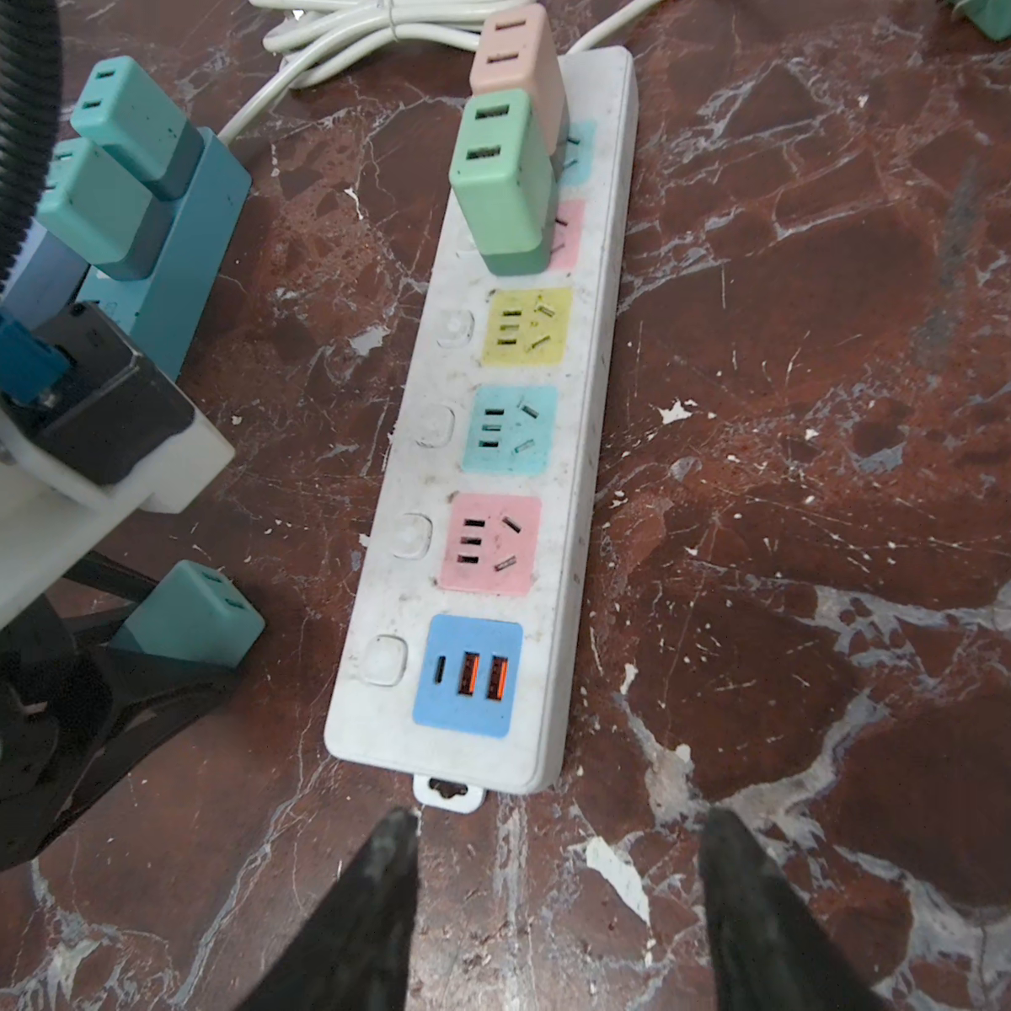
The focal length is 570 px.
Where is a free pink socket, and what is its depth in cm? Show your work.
Location: (491, 542)
Edges: (484, 592), (496, 495)
Size in pixels = √((496 − 484)² + (592 − 495)²) = 98 px
True size ≈ 3.3 cm
Distance = focal length × true size / size in pixels = 570 × 3.3 / 98 = 19.2 cm
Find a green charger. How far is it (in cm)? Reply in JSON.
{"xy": [502, 180], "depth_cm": 19.5}
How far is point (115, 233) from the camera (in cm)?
27.6
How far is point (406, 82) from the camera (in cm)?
34.6
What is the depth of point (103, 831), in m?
0.24
